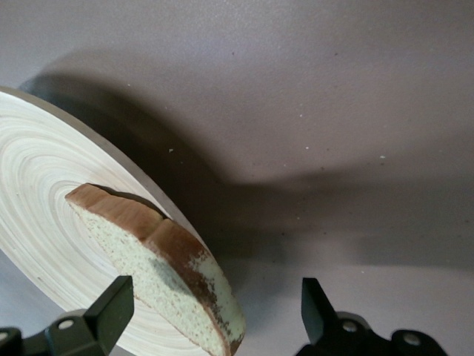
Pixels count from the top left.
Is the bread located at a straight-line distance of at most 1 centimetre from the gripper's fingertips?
No
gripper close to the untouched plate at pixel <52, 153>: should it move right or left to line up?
Left
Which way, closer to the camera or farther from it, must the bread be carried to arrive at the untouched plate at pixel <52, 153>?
Farther
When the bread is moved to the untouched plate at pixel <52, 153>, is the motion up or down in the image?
Up
